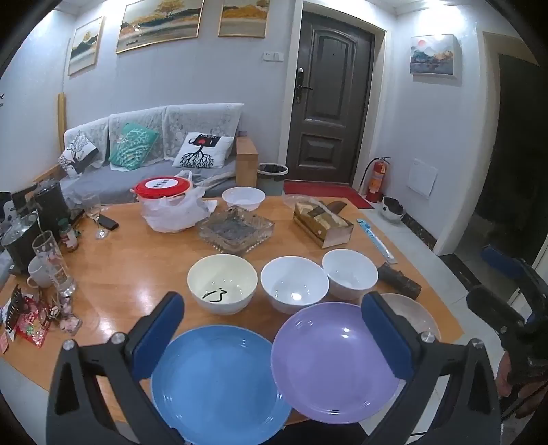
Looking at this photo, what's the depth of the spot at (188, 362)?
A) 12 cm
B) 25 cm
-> B
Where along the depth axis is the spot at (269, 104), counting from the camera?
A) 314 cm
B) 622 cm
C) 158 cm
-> C
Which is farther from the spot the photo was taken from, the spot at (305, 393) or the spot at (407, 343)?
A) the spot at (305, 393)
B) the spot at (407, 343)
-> A
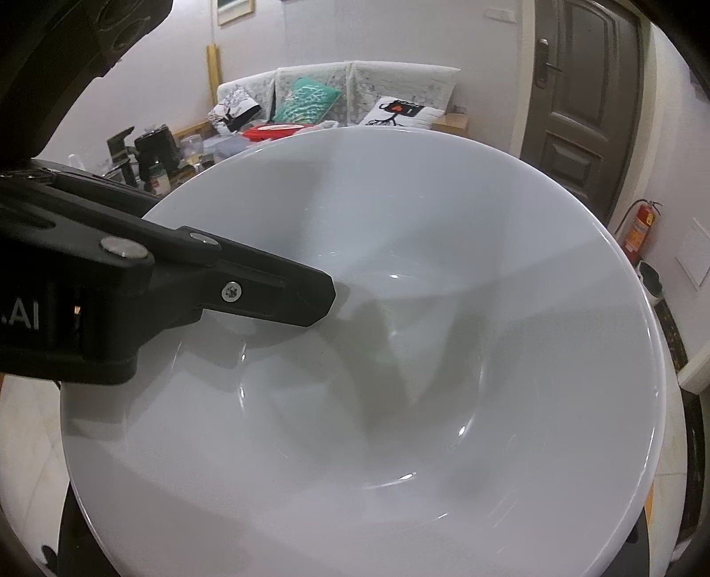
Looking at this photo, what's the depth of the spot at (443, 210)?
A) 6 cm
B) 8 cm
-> B
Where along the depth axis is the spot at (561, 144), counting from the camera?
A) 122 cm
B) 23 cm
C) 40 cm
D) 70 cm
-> A
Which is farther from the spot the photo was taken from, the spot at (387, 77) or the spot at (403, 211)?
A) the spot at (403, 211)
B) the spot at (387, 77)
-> B
